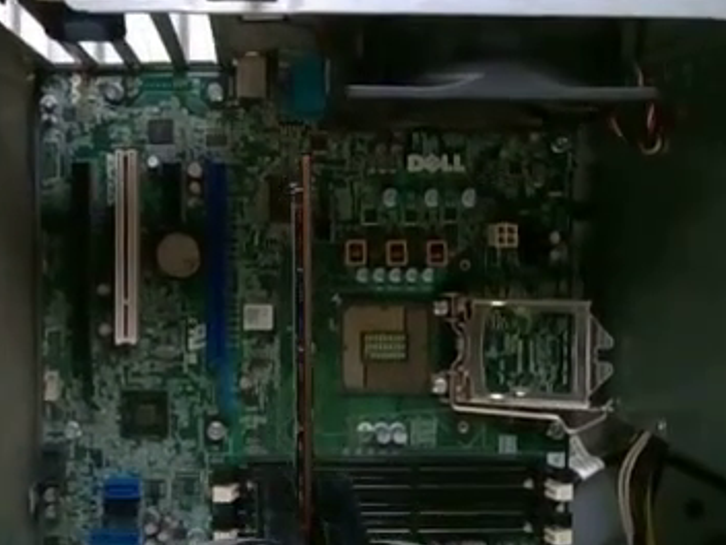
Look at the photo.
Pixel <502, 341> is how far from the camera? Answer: It's 38.9 cm away.
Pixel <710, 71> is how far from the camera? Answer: It's 29.0 cm away.
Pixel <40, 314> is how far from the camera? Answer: It's 35.9 cm away.
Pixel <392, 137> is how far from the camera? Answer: It's 37.6 cm away.
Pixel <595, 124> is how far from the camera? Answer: It's 38.7 cm away.
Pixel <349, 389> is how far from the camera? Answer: It's 37.9 cm away.
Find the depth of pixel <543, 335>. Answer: Pixel <543, 335> sits about 39.2 cm away.
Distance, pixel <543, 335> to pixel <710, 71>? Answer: Close to 14.5 cm.
